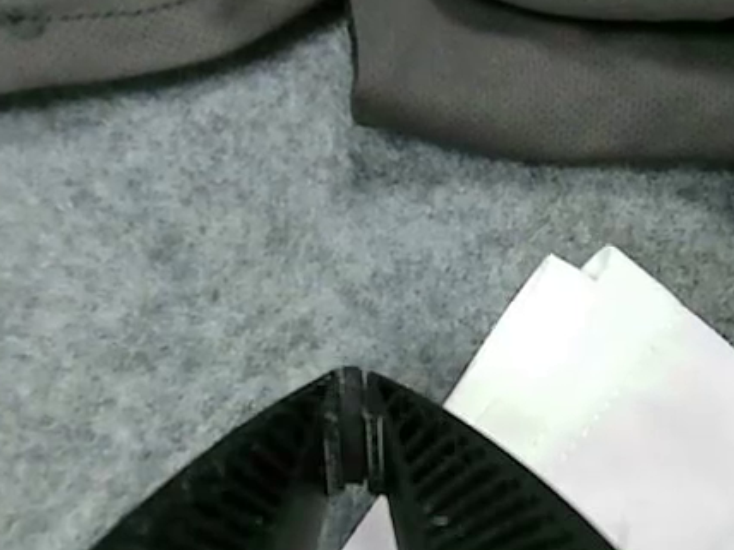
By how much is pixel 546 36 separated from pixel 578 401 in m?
0.07

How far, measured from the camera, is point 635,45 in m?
0.14

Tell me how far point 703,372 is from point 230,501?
0.315 ft

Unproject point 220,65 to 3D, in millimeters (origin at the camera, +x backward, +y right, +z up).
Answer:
(-150, -28, 40)

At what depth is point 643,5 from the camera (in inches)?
5.32

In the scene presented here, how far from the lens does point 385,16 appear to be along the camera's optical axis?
13.5cm

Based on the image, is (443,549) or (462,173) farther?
(462,173)

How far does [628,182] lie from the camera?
0.16 meters

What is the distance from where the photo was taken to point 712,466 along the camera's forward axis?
148 millimetres

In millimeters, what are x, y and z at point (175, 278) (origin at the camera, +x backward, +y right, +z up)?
(-148, -36, -1)

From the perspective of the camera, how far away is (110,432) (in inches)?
5.77

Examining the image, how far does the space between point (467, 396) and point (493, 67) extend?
6.1 cm

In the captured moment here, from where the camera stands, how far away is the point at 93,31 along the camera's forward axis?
139 mm

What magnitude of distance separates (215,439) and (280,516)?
0.06 metres

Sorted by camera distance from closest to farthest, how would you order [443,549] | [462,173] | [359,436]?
[443,549] < [359,436] < [462,173]

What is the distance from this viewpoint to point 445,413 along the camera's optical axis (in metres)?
0.12

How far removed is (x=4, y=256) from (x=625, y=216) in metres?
0.12

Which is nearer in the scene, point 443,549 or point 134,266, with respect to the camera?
point 443,549

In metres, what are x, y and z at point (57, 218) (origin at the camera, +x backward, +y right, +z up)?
(-0.147, -0.057, 0.011)

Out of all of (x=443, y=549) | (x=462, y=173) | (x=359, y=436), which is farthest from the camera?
(x=462, y=173)

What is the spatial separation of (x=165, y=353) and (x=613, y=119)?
95 millimetres

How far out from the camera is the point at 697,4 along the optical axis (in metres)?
0.13

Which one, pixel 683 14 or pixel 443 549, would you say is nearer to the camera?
pixel 443 549
